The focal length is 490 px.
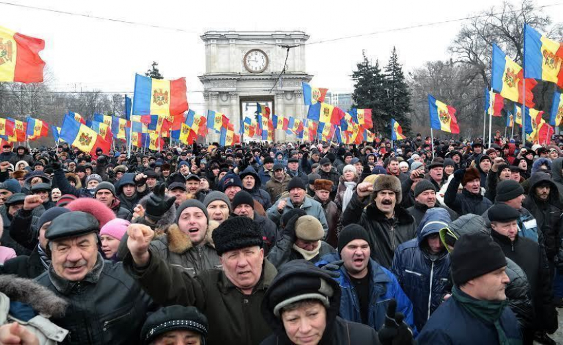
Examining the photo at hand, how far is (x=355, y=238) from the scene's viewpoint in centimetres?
379

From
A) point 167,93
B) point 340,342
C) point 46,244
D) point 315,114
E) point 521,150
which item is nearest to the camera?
point 340,342

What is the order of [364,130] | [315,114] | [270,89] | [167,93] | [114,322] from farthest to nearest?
[270,89]
[364,130]
[315,114]
[167,93]
[114,322]

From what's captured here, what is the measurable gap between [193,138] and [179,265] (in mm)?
19261

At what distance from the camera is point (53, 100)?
61.5 metres

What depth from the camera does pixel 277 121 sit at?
30.9 meters

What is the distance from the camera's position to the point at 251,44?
51.3 m

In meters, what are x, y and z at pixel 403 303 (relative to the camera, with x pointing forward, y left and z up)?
(3.58, -0.89, -0.96)

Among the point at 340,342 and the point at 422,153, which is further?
the point at 422,153

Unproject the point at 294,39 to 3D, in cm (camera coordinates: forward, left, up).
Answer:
(5084, -134, 1379)

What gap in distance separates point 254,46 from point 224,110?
24.8 feet

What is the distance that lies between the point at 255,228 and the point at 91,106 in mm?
67620

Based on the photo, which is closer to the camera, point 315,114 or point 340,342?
point 340,342

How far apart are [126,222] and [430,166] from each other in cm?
569

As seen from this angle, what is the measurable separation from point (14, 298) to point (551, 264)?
605 cm

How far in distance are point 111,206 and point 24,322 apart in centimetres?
427

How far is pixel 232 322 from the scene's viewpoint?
9.53 feet

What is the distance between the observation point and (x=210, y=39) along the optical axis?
1978 inches

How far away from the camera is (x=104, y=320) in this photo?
2.81 m

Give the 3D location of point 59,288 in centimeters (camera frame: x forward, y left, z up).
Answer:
(277, 125, -65)

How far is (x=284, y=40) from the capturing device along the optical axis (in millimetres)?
50750

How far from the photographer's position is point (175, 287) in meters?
2.71

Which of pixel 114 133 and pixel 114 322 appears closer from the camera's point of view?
pixel 114 322
